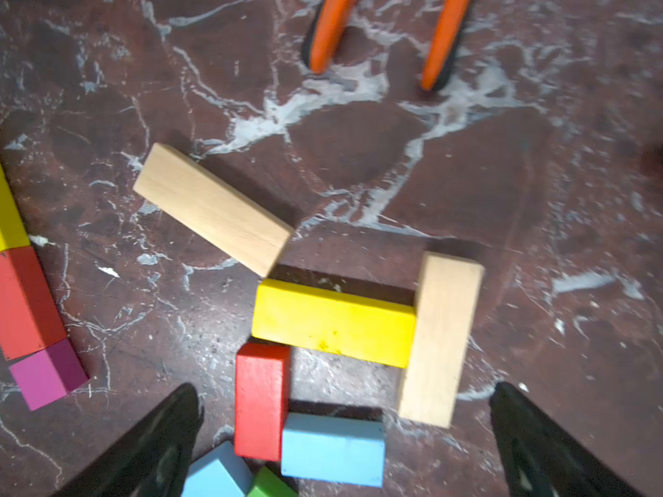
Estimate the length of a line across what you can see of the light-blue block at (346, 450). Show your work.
Actual size ≈ 6.1 cm
Endpoints: (282, 444), (384, 455)
Size in the image = √((384 - 282)² + (455 - 444)²) = 103 px
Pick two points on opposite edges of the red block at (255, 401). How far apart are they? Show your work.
Actual size ≈ 3.1 cm
Endpoints: (235, 401), (287, 402)
Size in the image = √((287 - 235)² + (402 - 401)²) = 52 px
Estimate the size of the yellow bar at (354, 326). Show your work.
Actual size ≈ 9.0 cm
Endpoints: (255, 307), (412, 338)
Size in the image = √((412 - 255)² + (338 - 307)²) = 160 px
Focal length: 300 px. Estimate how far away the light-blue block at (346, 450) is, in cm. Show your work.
Distance from the camera = focal length · actual size / size in the image = 300 · 6.1 / 103 = 17.8 cm
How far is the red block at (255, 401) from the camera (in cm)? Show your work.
Distance from the camera = focal length · actual size / size in the image = 300 · 3.1 / 52 = 17.9 cm
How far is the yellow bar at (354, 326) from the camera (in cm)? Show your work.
Distance from the camera = focal length · actual size / size in the image = 300 · 9.0 / 160 = 16.9 cm
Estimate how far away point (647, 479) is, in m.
0.178
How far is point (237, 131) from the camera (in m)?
0.176
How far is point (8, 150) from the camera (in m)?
0.187
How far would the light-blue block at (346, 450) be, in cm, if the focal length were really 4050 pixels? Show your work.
Distance from the camera = focal length · actual size / size in the image = 4050 · 6.1 / 103 = 239.9 cm
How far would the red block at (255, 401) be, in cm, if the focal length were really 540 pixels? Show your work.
Distance from the camera = focal length · actual size / size in the image = 540 · 3.1 / 52 = 32.2 cm
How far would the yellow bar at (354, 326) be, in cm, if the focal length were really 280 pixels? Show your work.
Distance from the camera = focal length · actual size / size in the image = 280 · 9.0 / 160 = 15.8 cm
